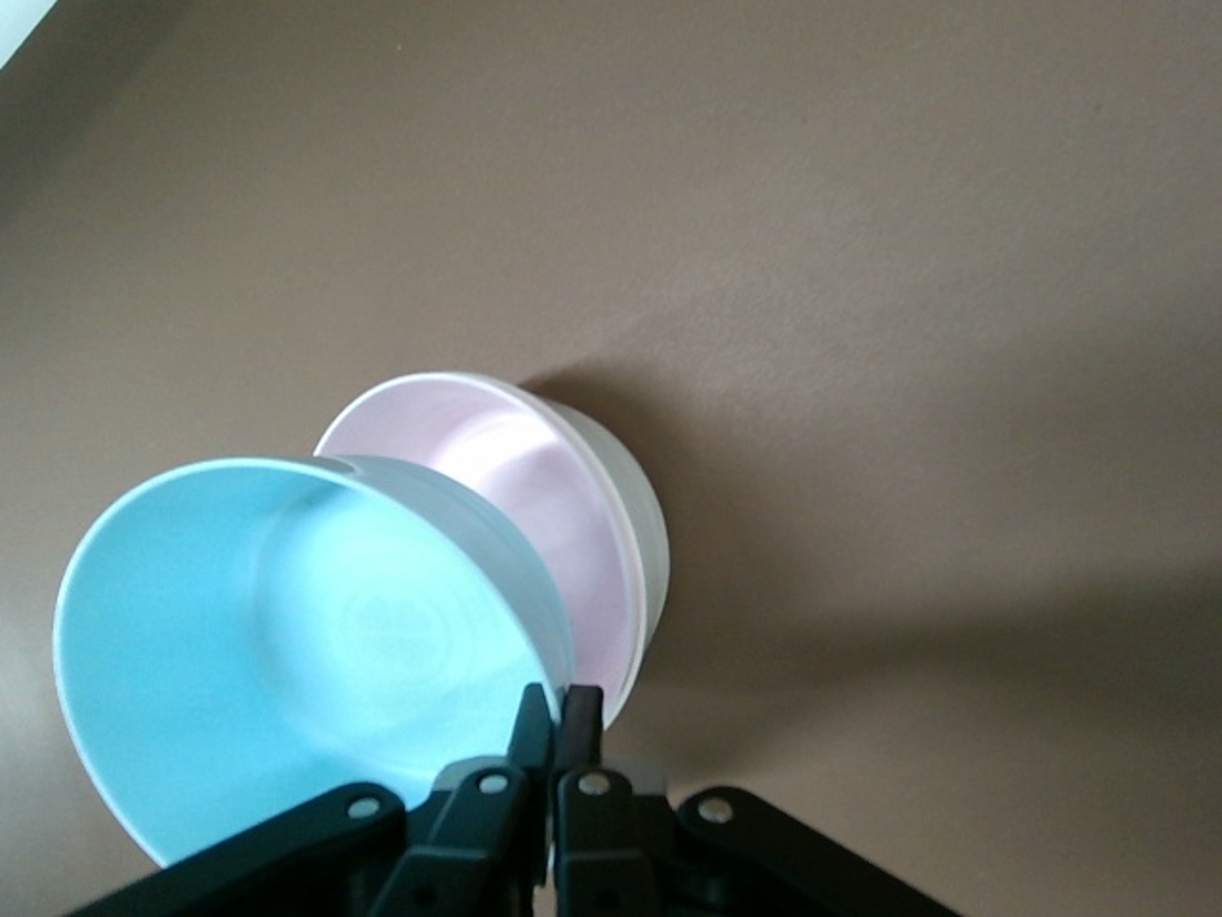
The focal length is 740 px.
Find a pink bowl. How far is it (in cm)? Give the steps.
Location: (501, 470)
Edges: (394, 380), (658, 623)
Apparent size = √((658 − 394)² + (623 − 380)²) = 359 px
Physical size ≈ 10.9 cm
Distance = focal length × physical size ÷ apparent size = 740 × 10.9 ÷ 359 = 22.5 cm
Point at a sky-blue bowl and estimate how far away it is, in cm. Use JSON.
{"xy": [287, 640], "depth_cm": 19.3}
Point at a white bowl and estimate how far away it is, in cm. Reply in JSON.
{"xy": [644, 522], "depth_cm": 21.4}
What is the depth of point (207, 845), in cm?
16.7
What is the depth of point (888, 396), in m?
0.204
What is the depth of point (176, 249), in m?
0.328
